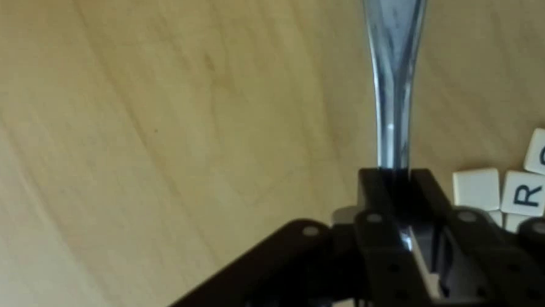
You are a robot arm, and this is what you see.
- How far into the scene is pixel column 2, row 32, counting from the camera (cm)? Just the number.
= 20.0
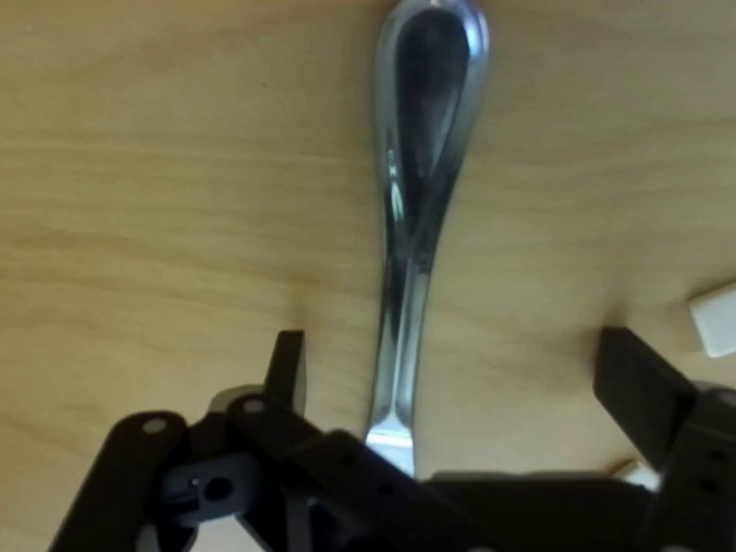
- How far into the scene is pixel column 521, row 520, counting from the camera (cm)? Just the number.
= 8.7
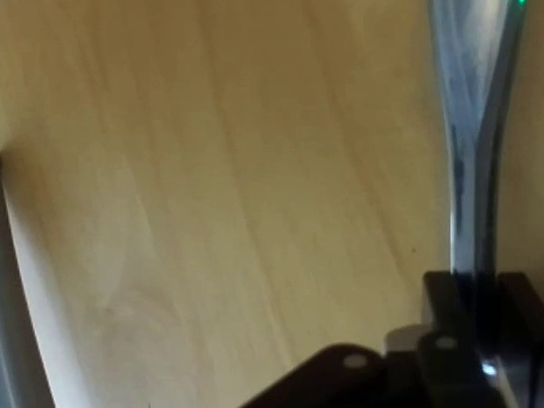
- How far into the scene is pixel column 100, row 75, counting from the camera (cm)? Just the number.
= 29.7
